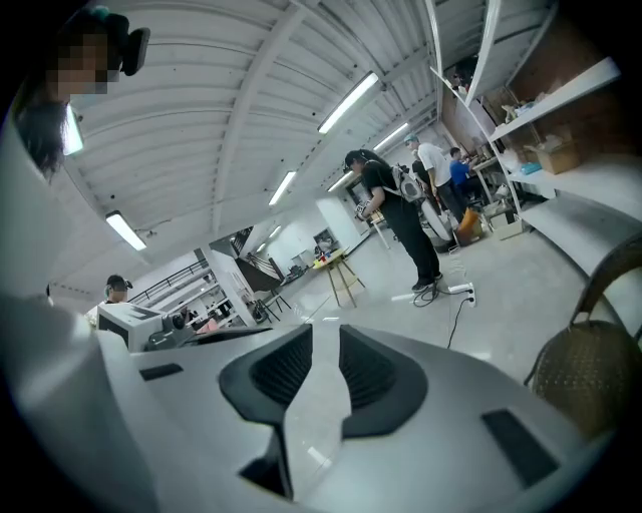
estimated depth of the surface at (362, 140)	3.70 metres.
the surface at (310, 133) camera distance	2.47 metres.
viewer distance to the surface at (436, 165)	1.75 metres.
